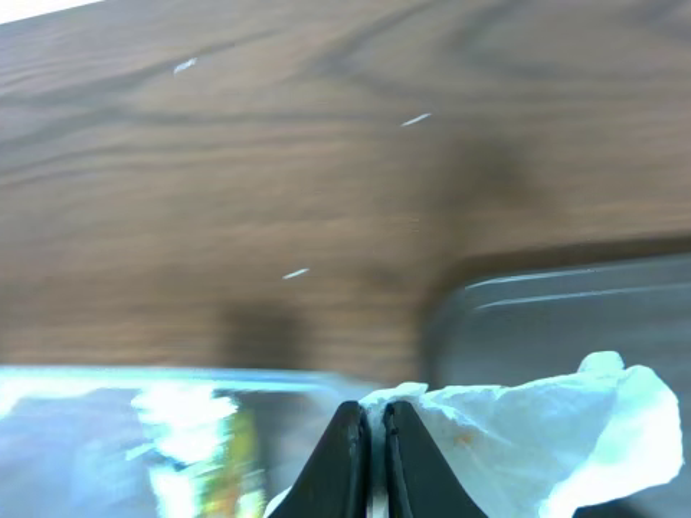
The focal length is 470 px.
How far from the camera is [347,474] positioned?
65 mm

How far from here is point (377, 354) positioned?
272mm

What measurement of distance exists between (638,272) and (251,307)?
226 millimetres

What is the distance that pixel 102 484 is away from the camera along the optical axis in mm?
310

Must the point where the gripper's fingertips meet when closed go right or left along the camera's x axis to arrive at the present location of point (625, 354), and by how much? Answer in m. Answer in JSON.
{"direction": "right", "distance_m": 0.138}

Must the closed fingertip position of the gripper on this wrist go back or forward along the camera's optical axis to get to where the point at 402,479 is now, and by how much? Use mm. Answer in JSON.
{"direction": "back", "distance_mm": 32}

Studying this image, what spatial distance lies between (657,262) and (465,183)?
112mm

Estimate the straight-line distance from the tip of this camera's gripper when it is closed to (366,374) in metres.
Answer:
0.180

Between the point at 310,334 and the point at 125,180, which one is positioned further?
the point at 125,180

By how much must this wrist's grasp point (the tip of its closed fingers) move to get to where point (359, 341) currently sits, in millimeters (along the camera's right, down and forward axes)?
(3, 15, 182)

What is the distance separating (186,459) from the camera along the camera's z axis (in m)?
0.296

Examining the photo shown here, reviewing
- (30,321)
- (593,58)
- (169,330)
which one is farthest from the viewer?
(30,321)

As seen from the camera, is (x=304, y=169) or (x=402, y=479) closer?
(x=402, y=479)

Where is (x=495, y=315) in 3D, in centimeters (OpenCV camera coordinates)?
(8.4, 3.1, 25.4)

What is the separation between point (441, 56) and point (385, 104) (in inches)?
1.87

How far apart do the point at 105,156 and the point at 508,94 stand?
0.300m

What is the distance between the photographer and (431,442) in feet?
0.239

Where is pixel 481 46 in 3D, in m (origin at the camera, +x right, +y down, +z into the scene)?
(0.087, -0.136, 0.293)

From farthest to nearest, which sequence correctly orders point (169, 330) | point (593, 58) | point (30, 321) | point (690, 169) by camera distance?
point (30, 321), point (169, 330), point (593, 58), point (690, 169)

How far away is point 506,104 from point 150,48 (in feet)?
0.926

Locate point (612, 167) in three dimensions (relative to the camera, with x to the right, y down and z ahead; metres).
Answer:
(0.151, -0.052, 0.253)

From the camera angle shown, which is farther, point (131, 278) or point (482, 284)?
point (131, 278)

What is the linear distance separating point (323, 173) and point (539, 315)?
0.160 meters

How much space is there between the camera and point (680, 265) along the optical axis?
9.00 inches

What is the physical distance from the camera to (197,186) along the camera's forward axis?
0.339 metres

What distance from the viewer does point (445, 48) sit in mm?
300

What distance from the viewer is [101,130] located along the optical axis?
1.244ft
